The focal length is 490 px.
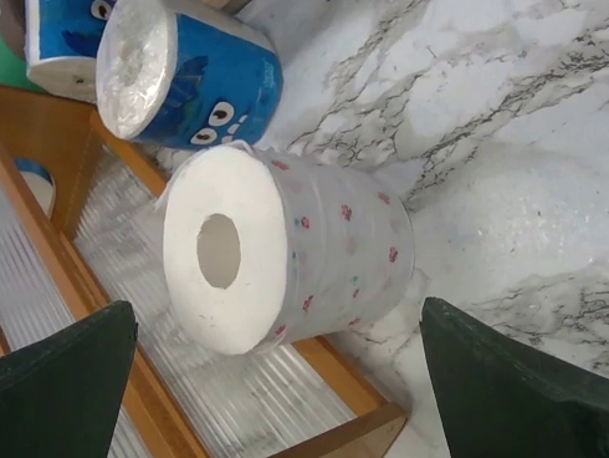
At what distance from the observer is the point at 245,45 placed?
36.2 centimetres

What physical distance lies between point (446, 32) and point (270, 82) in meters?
0.137

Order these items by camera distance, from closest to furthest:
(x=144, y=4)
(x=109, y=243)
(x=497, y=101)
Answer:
(x=497, y=101) < (x=144, y=4) < (x=109, y=243)

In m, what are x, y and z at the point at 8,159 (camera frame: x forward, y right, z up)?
(0.369, -0.227, 0.053)

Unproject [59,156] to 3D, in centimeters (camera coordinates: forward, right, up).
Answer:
(55.4, -28.1, 8.3)

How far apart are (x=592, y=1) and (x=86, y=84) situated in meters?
0.449

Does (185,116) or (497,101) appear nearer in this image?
(497,101)

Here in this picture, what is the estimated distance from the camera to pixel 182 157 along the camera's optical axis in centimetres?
48.2

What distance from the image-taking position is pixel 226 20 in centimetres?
36.1

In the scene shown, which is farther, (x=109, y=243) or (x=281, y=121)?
(x=109, y=243)

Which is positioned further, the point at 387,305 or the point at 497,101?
the point at 387,305

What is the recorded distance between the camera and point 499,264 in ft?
0.896

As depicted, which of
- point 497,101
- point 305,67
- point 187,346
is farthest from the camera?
point 187,346

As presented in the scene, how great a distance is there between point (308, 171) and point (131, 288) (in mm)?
352

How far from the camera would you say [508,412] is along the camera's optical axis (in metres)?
0.085

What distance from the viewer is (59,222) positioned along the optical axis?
595 mm

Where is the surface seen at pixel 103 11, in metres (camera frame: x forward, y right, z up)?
(0.464, -0.191, 0.206)

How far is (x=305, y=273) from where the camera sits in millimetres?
234

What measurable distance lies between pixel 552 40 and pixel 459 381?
0.220 m

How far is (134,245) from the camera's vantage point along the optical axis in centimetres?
53.4

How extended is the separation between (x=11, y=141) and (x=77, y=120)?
7.3 centimetres

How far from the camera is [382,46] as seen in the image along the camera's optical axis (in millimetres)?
329

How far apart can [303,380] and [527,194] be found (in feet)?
0.667
